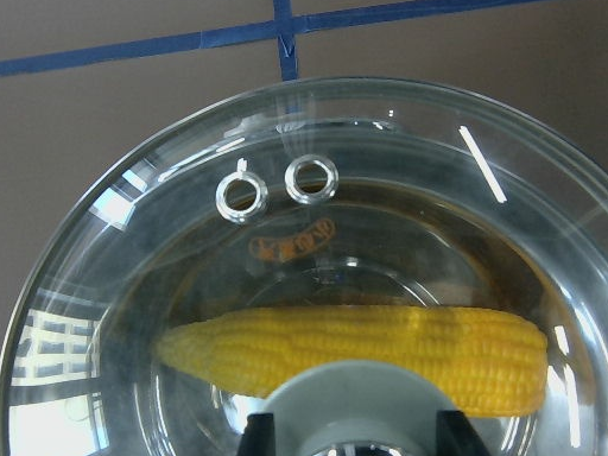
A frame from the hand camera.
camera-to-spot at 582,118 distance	31.4 cm
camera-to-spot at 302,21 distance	32.1 cm
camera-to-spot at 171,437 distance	25.1 cm
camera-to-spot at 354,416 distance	14.9 cm
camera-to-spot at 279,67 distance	32.3 cm
